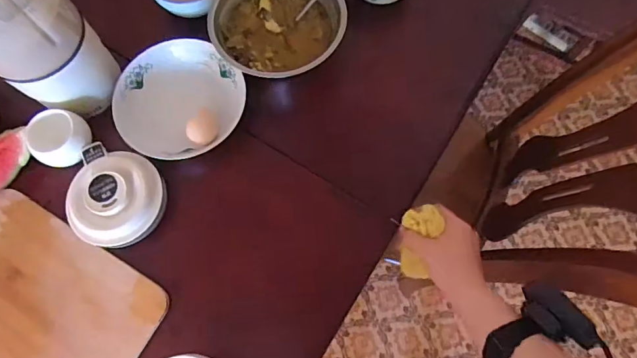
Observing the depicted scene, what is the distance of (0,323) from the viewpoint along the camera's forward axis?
20.01 inches

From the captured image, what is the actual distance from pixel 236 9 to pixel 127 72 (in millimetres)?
193

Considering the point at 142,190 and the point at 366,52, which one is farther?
the point at 366,52

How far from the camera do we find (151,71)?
2.032 ft

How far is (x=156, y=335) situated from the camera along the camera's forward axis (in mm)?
517

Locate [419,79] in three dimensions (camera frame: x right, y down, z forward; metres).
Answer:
(0.167, -0.165, 0.699)

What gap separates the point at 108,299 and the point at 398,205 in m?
0.405

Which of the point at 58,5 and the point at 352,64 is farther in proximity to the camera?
the point at 352,64

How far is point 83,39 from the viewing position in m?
0.526

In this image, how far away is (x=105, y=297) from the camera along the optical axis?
52.0cm

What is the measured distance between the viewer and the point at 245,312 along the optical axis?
0.546m

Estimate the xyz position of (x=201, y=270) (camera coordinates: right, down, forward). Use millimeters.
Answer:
(-158, 123, 550)

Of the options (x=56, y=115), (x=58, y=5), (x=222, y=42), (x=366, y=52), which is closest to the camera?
(x=58, y=5)

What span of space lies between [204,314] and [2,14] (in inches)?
16.11

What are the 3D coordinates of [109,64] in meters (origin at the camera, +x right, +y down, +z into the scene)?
(-0.310, -0.170, 0.601)

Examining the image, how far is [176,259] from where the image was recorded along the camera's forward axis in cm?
55.0

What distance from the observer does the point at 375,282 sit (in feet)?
4.358

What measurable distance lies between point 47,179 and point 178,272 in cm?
23.3

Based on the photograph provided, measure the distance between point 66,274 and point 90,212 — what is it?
0.301 feet

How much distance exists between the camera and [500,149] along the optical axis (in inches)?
37.59

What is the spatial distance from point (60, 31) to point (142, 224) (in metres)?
0.255

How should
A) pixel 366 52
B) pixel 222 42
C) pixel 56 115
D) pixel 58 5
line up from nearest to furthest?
pixel 58 5 → pixel 56 115 → pixel 222 42 → pixel 366 52
